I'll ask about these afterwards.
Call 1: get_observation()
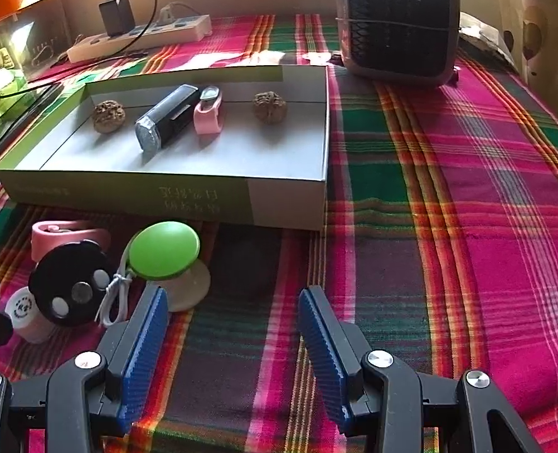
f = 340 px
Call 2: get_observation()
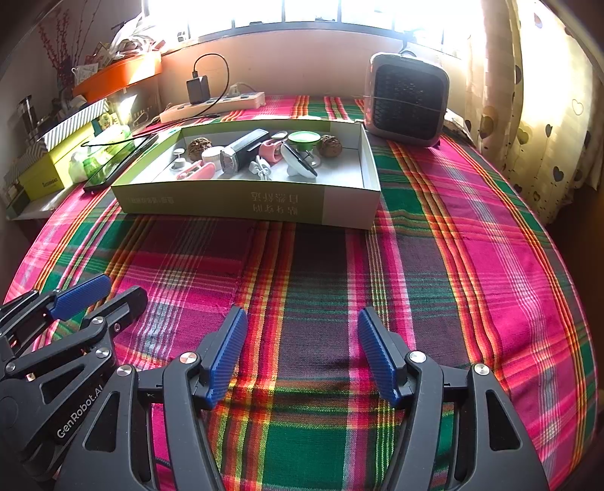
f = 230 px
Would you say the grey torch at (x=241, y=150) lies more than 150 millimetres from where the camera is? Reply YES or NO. YES.
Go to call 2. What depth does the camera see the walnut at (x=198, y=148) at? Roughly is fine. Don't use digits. Two hundred thirty-one millimetres.
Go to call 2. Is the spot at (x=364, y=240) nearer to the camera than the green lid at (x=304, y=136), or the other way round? The spot at (x=364, y=240).
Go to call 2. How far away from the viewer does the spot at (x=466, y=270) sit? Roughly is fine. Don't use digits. One hundred forty-four millimetres.
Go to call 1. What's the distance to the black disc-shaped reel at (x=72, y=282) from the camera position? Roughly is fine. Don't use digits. One hundred forty-two millimetres.
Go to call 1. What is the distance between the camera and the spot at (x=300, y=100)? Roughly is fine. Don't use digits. Two hundred eighty millimetres.
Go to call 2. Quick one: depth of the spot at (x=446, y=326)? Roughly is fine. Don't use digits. One hundred eighteen millimetres.
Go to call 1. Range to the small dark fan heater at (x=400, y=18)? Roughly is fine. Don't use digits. Two hundred fifty-one millimetres.
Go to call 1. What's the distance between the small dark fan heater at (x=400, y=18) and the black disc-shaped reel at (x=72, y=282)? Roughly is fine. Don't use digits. Three hundred seventeen millimetres.
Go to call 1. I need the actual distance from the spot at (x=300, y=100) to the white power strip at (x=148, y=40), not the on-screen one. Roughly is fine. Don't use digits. Three hundred twenty-three millimetres.
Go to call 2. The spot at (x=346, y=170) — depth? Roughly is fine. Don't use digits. Two hundred twenty-four millimetres.
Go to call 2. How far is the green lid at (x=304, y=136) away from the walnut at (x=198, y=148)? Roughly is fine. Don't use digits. One hundred twenty-two millimetres.
